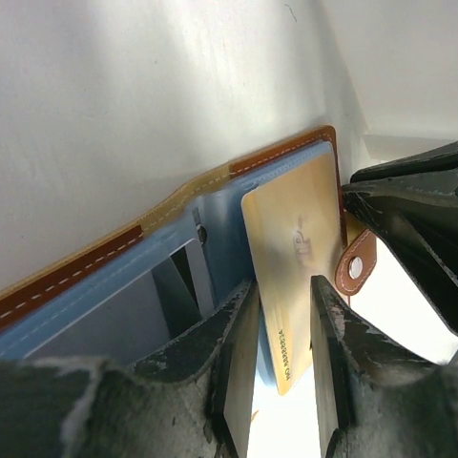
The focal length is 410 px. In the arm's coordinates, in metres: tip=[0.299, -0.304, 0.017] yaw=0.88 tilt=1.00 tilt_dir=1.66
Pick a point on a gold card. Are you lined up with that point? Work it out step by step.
Gold card: pixel (292, 230)
Where the gripper would land if lowered straight down: (282, 281)
Offset right in the image ≈ 0.006 m
Offset up in the image ≈ 0.018 m
Image right, in the arm's axes = (cos(yaw), sin(yaw)) = (cos(0.88), sin(0.88)) = (0.637, 0.771)
Image up, in the arm's axes = (-sin(yaw), cos(yaw)) = (-0.771, 0.637)
Move = offset right * image right + offset up * image up = 0.006 * (0.637, 0.771) + 0.018 * (-0.771, 0.637) = (-0.010, 0.016) m
Target = tip + move = (0.299, -0.304) + (-0.010, 0.016) = (0.289, -0.288) m
Length of the move = sqrt((-0.010)^2 + 0.016^2) = 0.019 m
Lined up (within 0.02 m)? 0.019 < 0.02, so yes
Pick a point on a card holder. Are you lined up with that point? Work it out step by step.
Card holder: pixel (40, 301)
Where the gripper would land if lowered straight down: (282, 281)
Offset right in the image ≈ -0.075 m
Offset up in the image ≈ 0.016 m (as if seen from straight overhead; perspective puts the point's pixel below the landing spot)
Image right, in the arm's axes = (cos(yaw), sin(yaw)) = (cos(0.88), sin(0.88)) = (0.637, 0.771)
Image up, in the arm's axes = (-sin(yaw), cos(yaw)) = (-0.771, 0.637)
Move = offset right * image right + offset up * image up = -0.075 * (0.637, 0.771) + 0.016 * (-0.771, 0.637) = (-0.060, -0.048) m
Target = tip + move = (0.299, -0.304) + (-0.060, -0.048) = (0.239, -0.352) m
Length of the move = sqrt((-0.060)^2 + (-0.048)^2) = 0.077 m
Lined up (within 0.02 m)? 0.077 >= 0.02, so no
